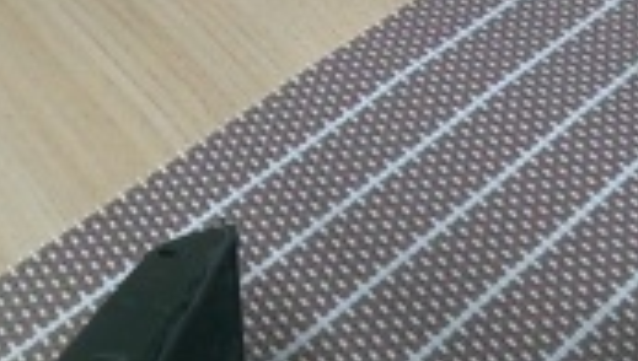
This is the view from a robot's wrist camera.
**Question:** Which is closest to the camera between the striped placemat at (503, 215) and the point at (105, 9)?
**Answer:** The striped placemat at (503, 215) is nearer the lens.

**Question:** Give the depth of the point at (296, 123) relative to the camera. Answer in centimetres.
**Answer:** I'd estimate 13.3 centimetres.

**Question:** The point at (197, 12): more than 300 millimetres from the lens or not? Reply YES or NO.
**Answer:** NO

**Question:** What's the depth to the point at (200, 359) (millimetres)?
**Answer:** I'd say 79 millimetres.

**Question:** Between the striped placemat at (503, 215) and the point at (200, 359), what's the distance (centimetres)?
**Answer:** About 5.8 centimetres, straight-line.

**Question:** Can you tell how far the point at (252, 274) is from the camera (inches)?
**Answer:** I'd say 4.6 inches.

